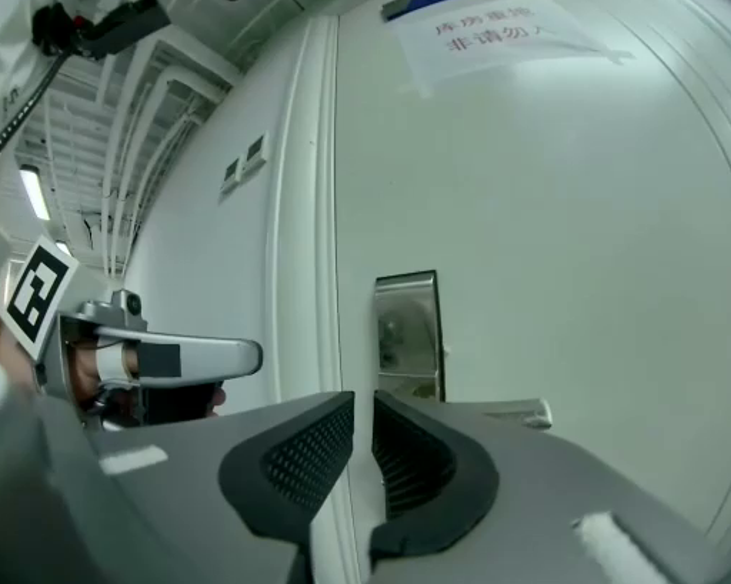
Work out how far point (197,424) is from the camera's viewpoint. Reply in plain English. Depth: 59 mm.
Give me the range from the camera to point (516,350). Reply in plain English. Close to 173 mm.
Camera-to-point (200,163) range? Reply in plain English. Its depth is about 698 mm.
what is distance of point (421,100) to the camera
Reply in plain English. Approximately 232 mm.
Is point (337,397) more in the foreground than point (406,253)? Yes.
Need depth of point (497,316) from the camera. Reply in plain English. It's about 184 mm away.
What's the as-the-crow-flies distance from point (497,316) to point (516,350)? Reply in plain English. Close to 36 mm.
